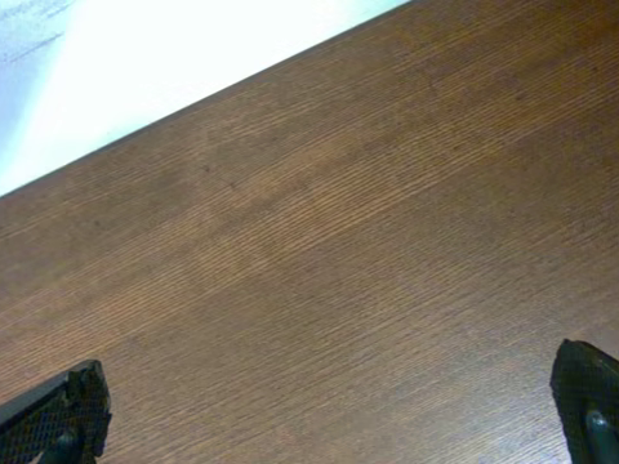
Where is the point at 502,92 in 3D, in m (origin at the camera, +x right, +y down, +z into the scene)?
(0.151, -0.110, 0.326)

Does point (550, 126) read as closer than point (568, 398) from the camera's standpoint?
No

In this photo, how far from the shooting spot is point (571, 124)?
0.318 metres

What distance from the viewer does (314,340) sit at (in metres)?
0.301

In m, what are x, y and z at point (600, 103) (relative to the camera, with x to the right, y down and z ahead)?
(0.225, -0.099, 0.319)

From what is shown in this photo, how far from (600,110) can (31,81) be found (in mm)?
409

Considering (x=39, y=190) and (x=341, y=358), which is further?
(x=39, y=190)

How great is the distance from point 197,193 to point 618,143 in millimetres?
323

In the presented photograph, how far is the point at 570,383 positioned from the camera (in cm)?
8.6

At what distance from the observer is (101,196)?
0.329 m

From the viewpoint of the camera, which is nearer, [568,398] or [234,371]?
[568,398]

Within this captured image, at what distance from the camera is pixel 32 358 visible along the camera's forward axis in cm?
31.0

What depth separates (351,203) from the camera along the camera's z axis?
317mm

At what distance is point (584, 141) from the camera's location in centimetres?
31.5

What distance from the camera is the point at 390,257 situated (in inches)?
12.12

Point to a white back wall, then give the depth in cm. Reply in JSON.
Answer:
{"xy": [54, 65], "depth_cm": 26.9}

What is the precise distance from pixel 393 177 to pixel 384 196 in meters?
0.017

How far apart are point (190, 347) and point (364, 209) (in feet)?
0.536
